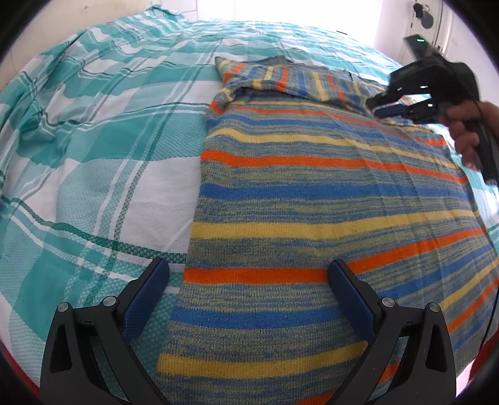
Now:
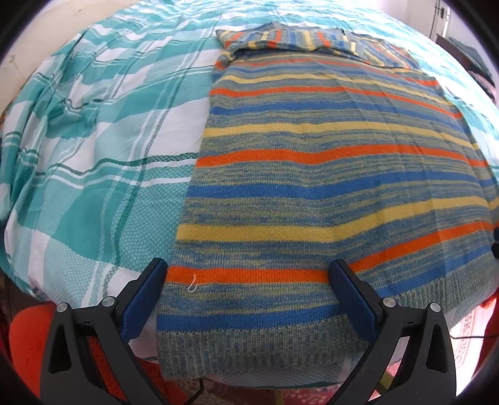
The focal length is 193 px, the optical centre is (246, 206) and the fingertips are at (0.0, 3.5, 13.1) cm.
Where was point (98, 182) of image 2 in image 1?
[59, 257]
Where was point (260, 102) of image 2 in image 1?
[267, 179]
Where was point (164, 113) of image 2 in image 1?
[140, 168]
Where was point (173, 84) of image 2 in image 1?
[156, 123]
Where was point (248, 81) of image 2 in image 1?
[250, 138]
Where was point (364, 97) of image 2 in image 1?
[385, 175]
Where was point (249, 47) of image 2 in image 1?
[252, 86]
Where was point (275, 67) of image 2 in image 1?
[284, 120]
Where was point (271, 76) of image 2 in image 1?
[279, 134]
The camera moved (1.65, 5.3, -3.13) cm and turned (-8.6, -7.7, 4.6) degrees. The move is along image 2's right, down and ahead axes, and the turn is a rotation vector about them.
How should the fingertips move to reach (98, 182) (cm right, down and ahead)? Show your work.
Match in image 1: (59, 257)
Lens distortion: too large to triangulate
Depth by eye ≈ 14.0 cm
Right of the camera ≈ -13.8 cm
Down from the camera ≈ -2.2 cm
From the fingertips = (right, down, depth) - fingertips = (-13.8, -2.2, 14.0) - (0.0, 3.5, 13.1) = (-13.8, -5.7, 0.9) cm
Between the fingers? no
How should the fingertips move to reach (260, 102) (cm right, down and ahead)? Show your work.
Match in image 1: (267, 179)
Lens distortion: too large to triangulate
Depth by eye ≈ 15.1 cm
Right of the camera ≈ 1.3 cm
Down from the camera ≈ -9.1 cm
From the fingertips = (right, down, depth) - fingertips = (1.3, -9.1, 15.1) - (0.0, 3.5, 13.1) = (1.3, -12.6, 2.0) cm
Between the fingers? no
